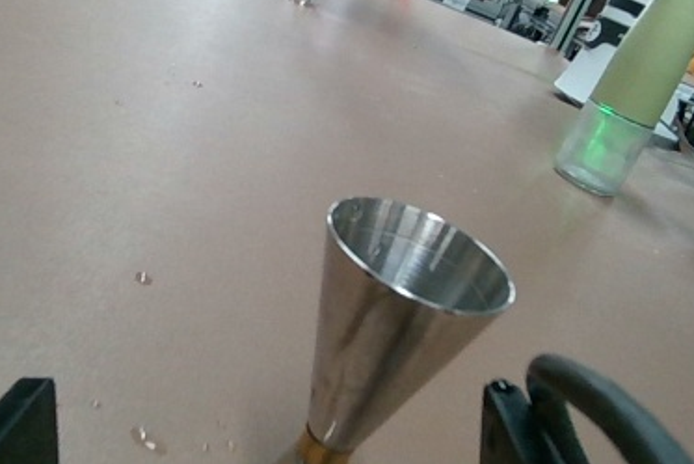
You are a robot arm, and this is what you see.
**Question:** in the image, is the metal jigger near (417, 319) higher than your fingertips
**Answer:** Yes.

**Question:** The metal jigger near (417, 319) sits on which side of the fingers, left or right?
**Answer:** In this image, the metal jigger near (417, 319) sits on the gripper's right.

